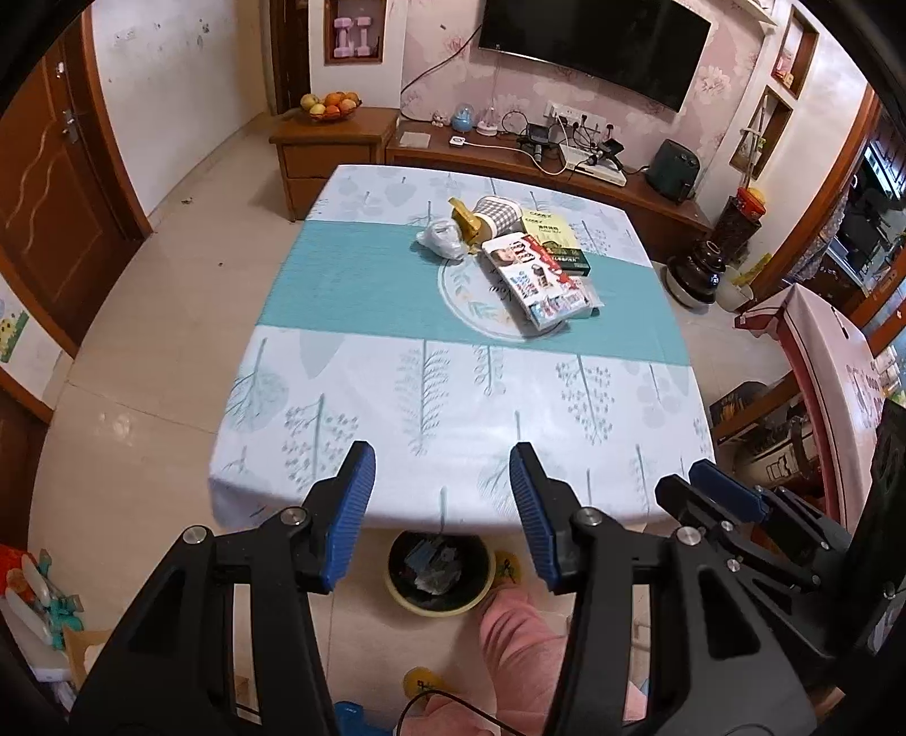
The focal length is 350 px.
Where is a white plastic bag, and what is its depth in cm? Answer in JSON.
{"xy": [441, 236], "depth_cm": 48.3}
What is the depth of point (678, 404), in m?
0.432
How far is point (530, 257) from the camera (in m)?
0.490
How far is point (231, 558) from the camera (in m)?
0.060
